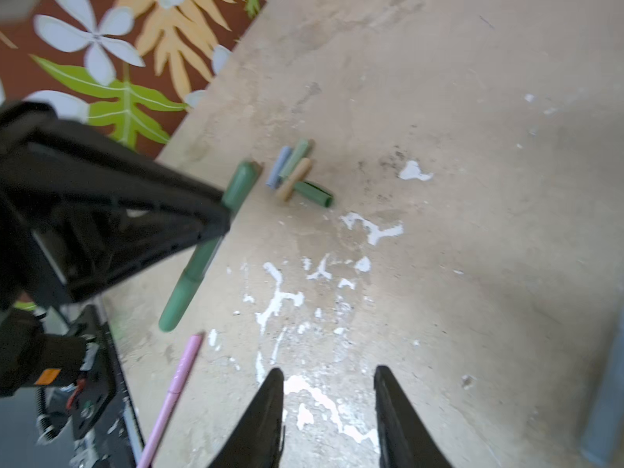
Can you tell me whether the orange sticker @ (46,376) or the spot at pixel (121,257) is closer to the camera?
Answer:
The spot at pixel (121,257).
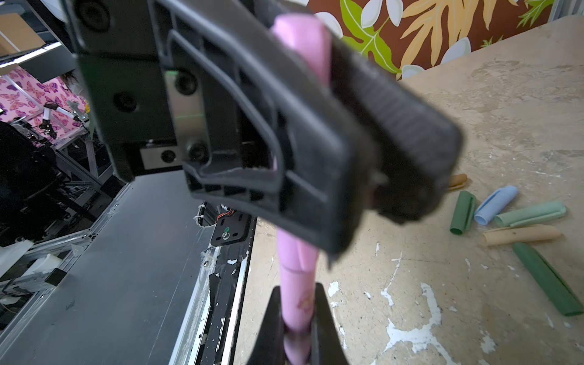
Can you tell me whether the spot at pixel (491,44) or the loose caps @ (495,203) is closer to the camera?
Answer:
The loose caps @ (495,203).
